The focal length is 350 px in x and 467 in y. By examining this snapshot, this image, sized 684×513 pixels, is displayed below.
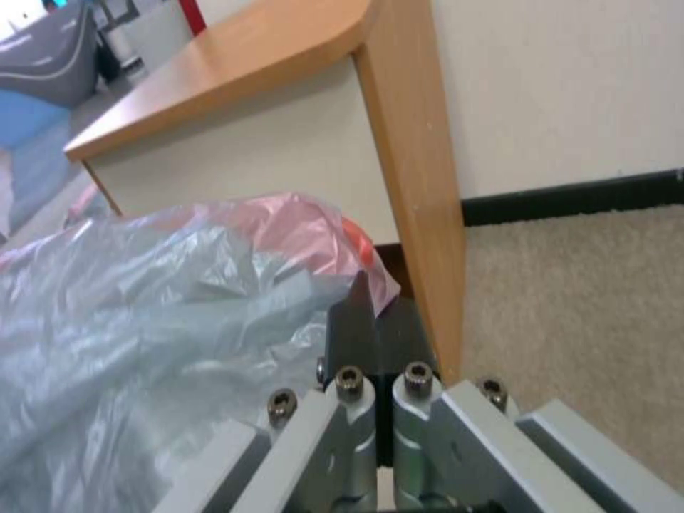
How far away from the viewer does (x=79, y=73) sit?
4.424 m

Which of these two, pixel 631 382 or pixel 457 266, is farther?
pixel 457 266

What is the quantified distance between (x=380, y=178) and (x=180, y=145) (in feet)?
0.731

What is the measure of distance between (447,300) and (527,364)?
0.157m

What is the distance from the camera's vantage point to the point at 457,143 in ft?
2.302

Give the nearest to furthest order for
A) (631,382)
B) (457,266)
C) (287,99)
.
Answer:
(287,99) < (631,382) < (457,266)

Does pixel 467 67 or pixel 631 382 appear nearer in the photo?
pixel 631 382

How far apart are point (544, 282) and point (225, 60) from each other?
1.903ft

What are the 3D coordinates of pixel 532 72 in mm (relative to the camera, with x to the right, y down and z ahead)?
(334, -244, 603)

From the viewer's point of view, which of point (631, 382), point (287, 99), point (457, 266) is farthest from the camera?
point (457, 266)

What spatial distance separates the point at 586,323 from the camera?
21.65 inches

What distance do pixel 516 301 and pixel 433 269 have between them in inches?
9.88

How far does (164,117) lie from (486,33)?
0.521m

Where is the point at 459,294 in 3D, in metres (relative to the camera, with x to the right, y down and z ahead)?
(0.214, 0.050, 0.631)

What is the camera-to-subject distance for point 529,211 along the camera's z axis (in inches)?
28.32

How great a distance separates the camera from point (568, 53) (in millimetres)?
574

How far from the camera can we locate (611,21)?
0.538m

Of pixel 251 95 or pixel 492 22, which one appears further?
pixel 492 22

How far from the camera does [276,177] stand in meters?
0.379

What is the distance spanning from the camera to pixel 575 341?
1.772ft

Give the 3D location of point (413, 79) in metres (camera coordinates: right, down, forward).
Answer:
(0.086, -0.161, 0.416)

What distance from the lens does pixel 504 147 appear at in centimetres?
68.8

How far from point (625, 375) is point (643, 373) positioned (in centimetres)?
2.1
